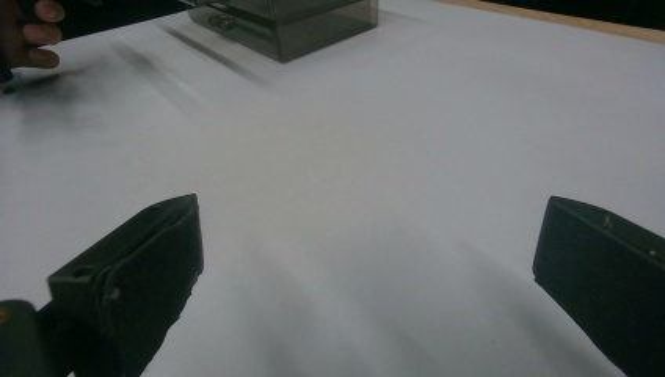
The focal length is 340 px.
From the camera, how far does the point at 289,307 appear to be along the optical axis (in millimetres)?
148

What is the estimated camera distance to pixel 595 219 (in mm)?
76

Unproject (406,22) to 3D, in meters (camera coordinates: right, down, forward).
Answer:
(0.089, -0.195, 0.400)

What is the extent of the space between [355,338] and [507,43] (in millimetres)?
329

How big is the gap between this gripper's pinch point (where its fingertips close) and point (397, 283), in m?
0.058

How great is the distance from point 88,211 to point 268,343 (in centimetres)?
14.6

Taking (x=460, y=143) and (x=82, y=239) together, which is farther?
(x=460, y=143)

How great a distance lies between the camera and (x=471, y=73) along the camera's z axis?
0.294 metres

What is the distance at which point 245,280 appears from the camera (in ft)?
0.523

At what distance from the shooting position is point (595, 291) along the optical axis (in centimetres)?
7.5

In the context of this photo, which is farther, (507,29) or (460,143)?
(507,29)

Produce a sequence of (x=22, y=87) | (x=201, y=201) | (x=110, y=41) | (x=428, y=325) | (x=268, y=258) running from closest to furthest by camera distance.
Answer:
(x=428, y=325) → (x=268, y=258) → (x=201, y=201) → (x=22, y=87) → (x=110, y=41)

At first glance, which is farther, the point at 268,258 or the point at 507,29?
the point at 507,29

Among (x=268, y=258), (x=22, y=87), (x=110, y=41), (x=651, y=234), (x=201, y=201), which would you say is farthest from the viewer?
(x=110, y=41)

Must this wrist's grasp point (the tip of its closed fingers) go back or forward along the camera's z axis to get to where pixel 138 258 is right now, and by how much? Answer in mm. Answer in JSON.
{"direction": "back", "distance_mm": 49}

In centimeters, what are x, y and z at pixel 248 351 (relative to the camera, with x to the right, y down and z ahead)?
(-3.3, 6.5, 13.5)

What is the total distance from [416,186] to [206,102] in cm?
19.7

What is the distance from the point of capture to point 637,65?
0.926 feet

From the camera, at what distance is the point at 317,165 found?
0.218 meters

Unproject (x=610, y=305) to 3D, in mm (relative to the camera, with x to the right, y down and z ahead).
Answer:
(59, 25, 71)

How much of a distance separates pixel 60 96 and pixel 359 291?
0.350 meters

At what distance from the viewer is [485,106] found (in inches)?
10.04

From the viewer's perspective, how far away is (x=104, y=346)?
0.057 meters

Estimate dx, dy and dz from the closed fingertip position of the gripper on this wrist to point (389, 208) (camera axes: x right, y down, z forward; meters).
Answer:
(0.023, 0.004, 0.074)

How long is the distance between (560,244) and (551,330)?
7.2cm

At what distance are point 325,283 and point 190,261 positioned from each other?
0.085 meters

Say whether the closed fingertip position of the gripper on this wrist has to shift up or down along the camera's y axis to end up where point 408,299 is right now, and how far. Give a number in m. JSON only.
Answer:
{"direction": "down", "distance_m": 0.041}
